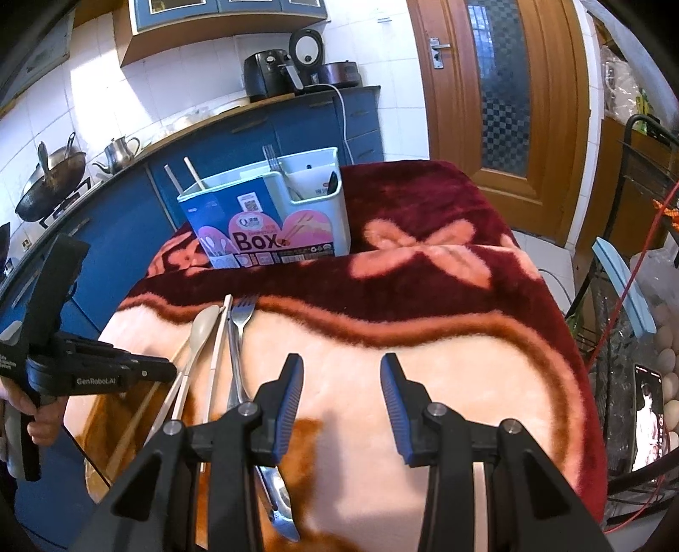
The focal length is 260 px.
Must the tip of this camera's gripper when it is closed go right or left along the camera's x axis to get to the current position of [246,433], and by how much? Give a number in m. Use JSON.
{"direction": "left", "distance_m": 0.029}

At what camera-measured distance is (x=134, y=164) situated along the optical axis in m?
0.454

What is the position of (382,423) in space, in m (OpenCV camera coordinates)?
(0.026, 0.080, 0.147)

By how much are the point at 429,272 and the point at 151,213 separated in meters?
0.723

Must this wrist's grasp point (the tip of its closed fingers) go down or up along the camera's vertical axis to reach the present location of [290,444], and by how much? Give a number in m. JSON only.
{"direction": "down", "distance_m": 0.061}

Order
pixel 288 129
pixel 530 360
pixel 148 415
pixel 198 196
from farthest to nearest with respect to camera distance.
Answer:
pixel 288 129 → pixel 198 196 → pixel 148 415 → pixel 530 360

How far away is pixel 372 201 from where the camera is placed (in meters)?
0.363

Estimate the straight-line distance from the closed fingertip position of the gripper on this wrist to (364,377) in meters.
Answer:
0.052

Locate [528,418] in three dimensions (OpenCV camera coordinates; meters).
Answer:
(0.122, 0.080, 0.121)

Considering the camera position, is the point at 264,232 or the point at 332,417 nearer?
the point at 332,417

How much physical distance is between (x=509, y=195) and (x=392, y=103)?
81.2 cm

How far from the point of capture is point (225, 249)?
288 millimetres

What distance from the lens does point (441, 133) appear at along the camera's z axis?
110.1 cm

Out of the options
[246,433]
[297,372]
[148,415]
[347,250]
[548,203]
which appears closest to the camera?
[246,433]

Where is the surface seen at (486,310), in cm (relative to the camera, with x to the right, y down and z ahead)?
(12.0, 1.3, 18.9)

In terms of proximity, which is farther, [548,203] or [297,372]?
[548,203]

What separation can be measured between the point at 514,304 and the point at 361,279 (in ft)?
0.471

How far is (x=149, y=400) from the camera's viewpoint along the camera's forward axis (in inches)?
7.21

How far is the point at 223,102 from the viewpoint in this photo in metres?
0.971

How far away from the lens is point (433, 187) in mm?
367

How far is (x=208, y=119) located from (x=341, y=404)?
2.686ft

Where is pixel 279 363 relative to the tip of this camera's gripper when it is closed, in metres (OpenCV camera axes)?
(-0.049, 0.017, 0.066)

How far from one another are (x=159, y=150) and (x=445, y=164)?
721 mm

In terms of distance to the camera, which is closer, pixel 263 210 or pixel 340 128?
pixel 263 210

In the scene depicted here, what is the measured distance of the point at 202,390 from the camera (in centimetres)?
18.6

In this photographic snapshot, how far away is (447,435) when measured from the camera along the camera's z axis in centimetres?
6.4

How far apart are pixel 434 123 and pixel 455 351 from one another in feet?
4.484
